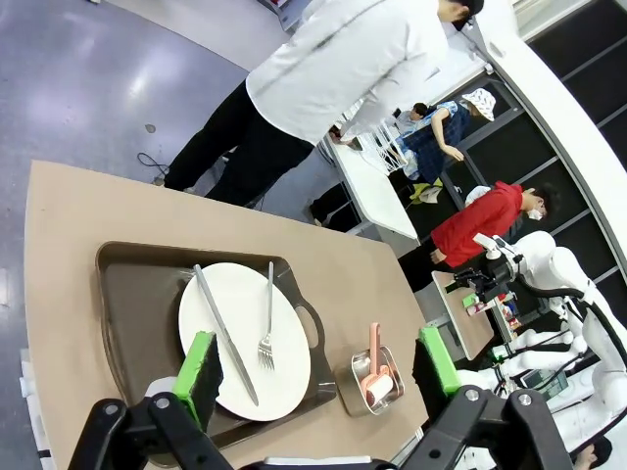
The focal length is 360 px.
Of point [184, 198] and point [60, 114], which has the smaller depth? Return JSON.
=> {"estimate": "point [184, 198]"}
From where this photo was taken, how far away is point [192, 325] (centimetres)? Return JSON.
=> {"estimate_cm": 45.3}
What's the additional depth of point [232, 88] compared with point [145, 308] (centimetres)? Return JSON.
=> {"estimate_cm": 243.5}
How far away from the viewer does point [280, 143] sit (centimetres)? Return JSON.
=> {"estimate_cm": 109.6}
